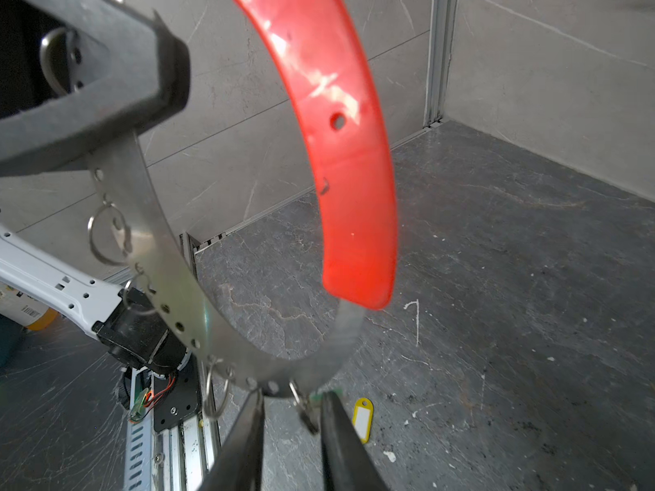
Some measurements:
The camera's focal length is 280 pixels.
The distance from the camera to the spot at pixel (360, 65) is 2.2 in.
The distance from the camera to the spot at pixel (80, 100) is 2.5 in.
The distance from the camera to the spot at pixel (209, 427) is 14.3 in.
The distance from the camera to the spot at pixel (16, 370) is 18.6 in.
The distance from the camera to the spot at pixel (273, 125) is 24.2 in.
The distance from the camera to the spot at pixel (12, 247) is 11.5 in.
